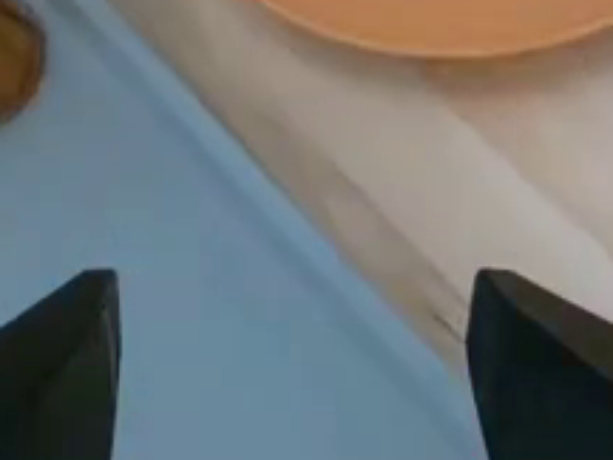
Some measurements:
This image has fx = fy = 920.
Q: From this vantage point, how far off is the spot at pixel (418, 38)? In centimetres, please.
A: 32.4 centimetres
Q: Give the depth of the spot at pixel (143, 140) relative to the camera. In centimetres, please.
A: 37.0 centimetres
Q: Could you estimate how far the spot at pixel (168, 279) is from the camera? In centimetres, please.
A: 36.0 centimetres
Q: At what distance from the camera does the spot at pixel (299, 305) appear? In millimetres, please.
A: 344 millimetres
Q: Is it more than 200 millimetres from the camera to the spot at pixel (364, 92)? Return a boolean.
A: true
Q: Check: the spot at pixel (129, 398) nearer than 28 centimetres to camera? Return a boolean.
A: false
